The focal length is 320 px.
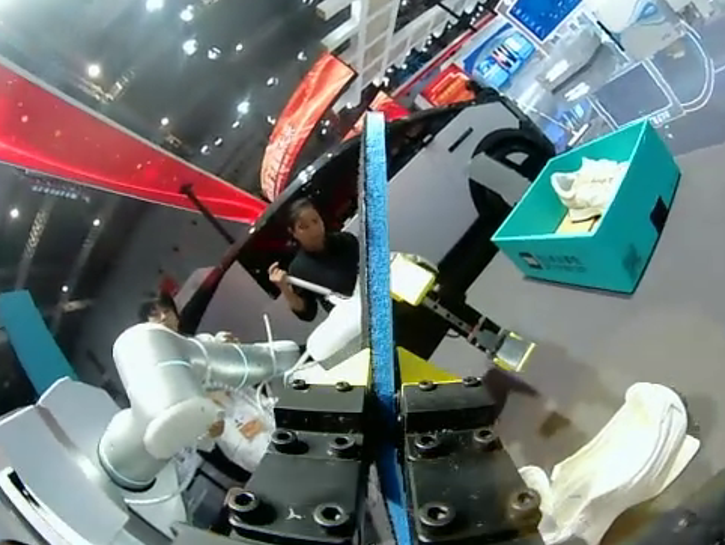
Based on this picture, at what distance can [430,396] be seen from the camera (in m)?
0.087

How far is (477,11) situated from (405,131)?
7.051 meters

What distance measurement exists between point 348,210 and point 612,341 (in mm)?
2489

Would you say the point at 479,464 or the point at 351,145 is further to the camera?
the point at 351,145

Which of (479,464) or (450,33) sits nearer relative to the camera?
(479,464)

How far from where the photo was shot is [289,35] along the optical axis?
5.077m

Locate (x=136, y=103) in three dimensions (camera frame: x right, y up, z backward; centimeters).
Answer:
(-405.4, 277.7, -394.4)

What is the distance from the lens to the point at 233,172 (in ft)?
21.943

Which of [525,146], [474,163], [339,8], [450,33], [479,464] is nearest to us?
[479,464]

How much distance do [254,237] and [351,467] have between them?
2.811 metres

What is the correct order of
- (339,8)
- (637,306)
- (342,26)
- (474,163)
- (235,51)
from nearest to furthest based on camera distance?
(637,306), (474,163), (235,51), (339,8), (342,26)

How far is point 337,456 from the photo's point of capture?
0.073 metres

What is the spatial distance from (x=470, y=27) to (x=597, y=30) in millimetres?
3685

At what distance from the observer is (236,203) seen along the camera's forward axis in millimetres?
6475

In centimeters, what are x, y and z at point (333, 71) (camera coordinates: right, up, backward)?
(-70.2, 433.8, -594.0)

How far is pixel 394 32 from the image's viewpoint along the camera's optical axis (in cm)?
623.5

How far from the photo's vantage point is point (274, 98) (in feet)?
20.626

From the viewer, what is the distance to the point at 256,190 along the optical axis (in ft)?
22.215

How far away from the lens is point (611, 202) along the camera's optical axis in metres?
0.357

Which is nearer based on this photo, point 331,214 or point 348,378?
point 348,378

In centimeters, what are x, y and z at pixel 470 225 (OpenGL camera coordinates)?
(93.5, 40.2, -263.9)

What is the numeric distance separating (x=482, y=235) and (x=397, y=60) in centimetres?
619.5

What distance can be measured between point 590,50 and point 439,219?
531.7cm
